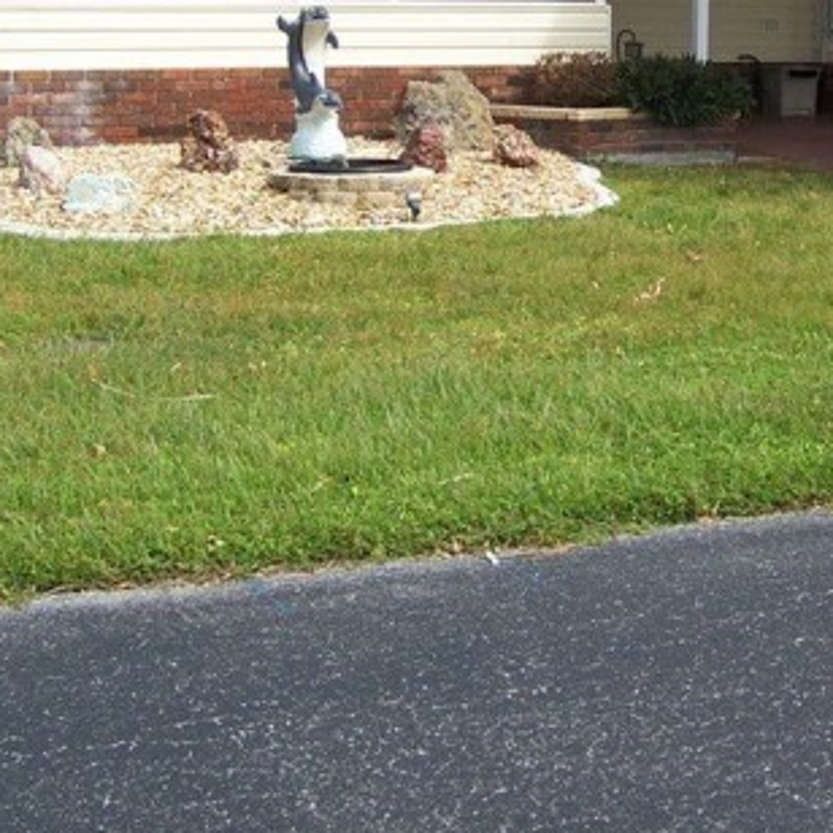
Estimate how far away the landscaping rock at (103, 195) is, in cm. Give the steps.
Edges: (63, 196), (136, 195)
Physical size ~ 37.6 cm
Size in pixels = sqrt((136 - 63)**2 + (196 - 195)**2) = 73 px
Focal length ~ 2200 px
Distance = focal length * physical size / size in pixels = 2200 * 37.6 / 73 = 1133.2 cm
